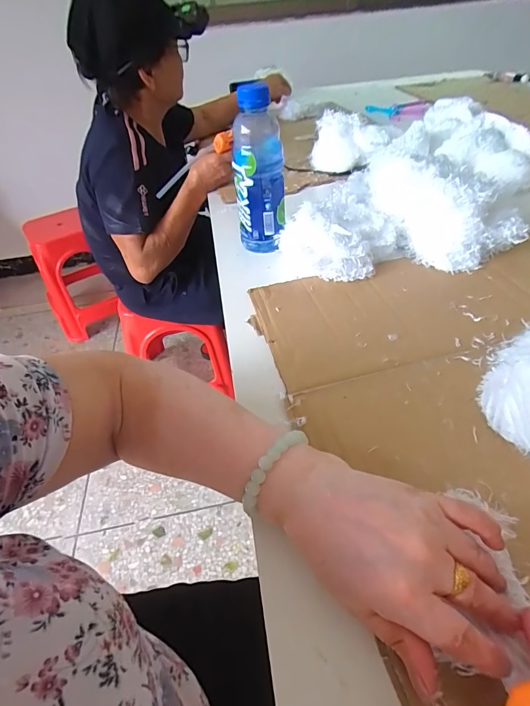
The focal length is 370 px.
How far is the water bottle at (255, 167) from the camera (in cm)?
50.9
